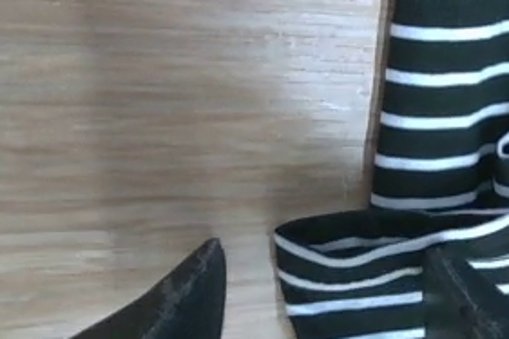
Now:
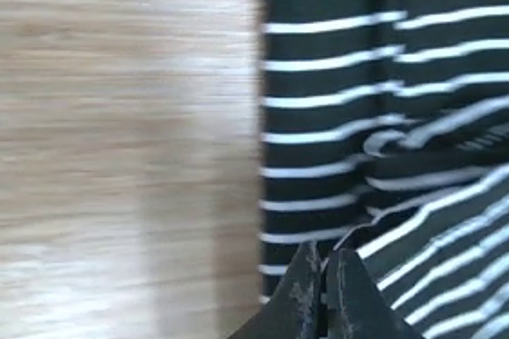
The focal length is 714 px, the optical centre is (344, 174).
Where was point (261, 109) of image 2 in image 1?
[383, 83]
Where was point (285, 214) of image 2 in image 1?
[399, 210]
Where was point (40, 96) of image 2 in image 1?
[124, 52]
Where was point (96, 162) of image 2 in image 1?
[185, 136]
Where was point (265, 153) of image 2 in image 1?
[384, 135]
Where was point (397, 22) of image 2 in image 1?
out of view
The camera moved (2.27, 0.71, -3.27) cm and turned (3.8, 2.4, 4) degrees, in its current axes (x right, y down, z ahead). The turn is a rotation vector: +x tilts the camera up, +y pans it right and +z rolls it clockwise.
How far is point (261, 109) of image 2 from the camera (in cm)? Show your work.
Same point in image 1: (383, 83)
Lens distortion: small
Without the rotation = (383, 83) rotated by (-3.8, -2.4, -4) degrees = (348, 129)
Shift in x = 348 − 261 = 87 px
Pixels from centre = 348 − 344 = 4 px
Depth = (focal length × move right − pixels from centre × move ahead) / shift = (714 × 2.27 − 4 × (-3.27)) / 87 = (1620.78 − (-13.08)) / 87 = 1633.86 / 87 = 18.8 cm
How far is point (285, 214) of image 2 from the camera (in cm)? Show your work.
Same point in image 1: (399, 210)
Lens distortion: small
Without the rotation = (399, 210) rotated by (-3.8, -2.4, -4) degrees = (373, 255)
Shift in x = 373 − 285 = 88 px
Pixels from centre = 373 − 344 = 29 px
Depth = (focal length × move right − pixels from centre × move ahead) / shift = (714 × 2.27 − 29 × (-3.27)) / 88 = (1620.78 − (-94.83)) / 88 = 1715.61 / 88 = 19.5 cm
